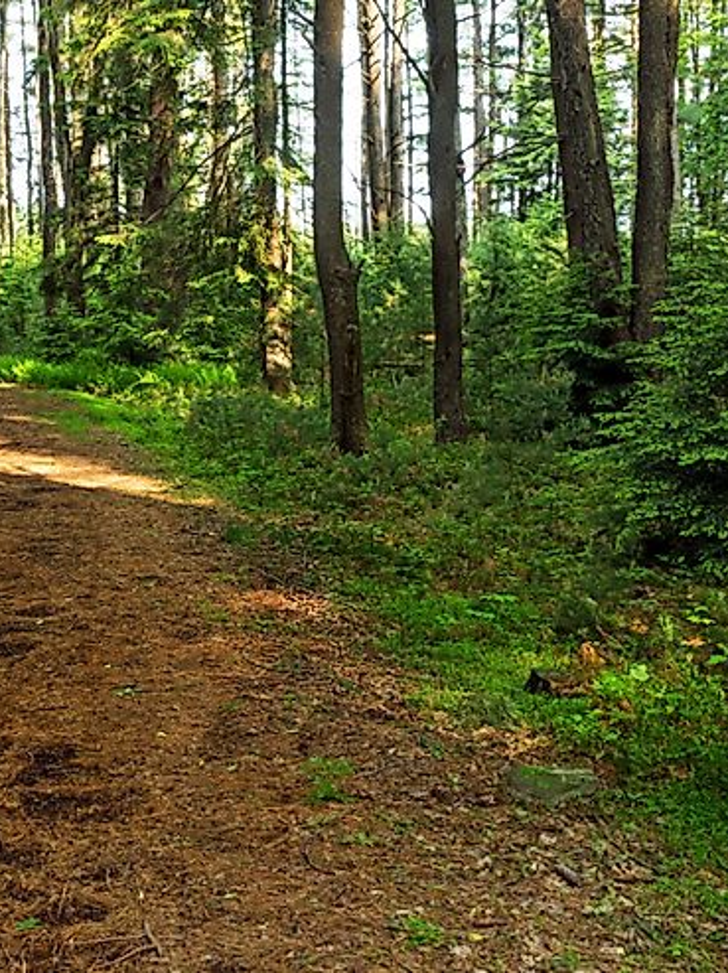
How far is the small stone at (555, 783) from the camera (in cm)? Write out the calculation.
Edges: (504, 780), (596, 787)
True span ≈ 39.6 cm
Apparent span = √((596 − 504)² + (787 − 780)²) = 92 px
Focal length ≈ 1110 px
Depth = focal length × true span / apparent span = 1110 × 39.6 / 92 = 477.8 cm
